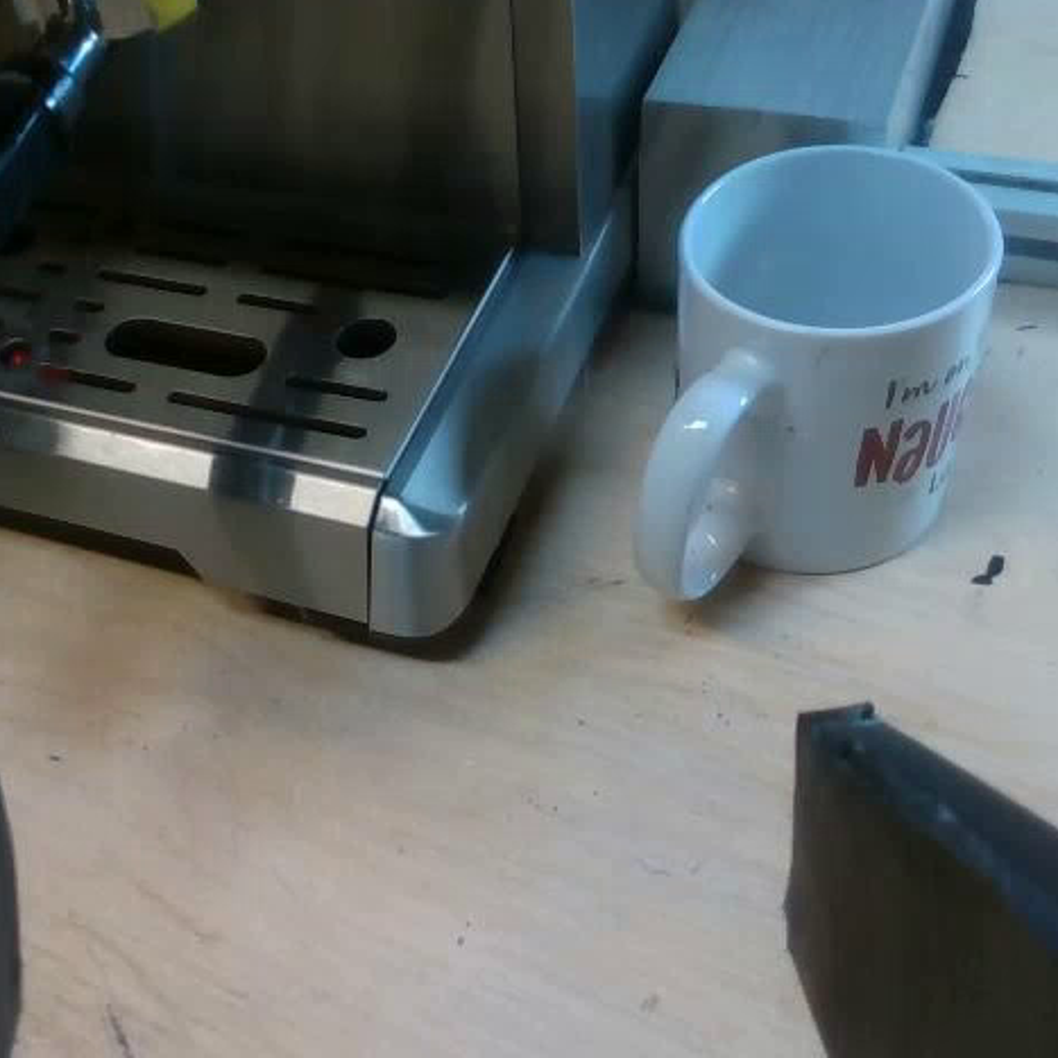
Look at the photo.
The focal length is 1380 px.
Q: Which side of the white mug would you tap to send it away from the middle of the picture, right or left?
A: left
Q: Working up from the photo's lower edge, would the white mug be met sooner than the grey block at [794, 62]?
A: yes
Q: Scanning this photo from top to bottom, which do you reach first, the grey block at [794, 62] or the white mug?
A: the grey block
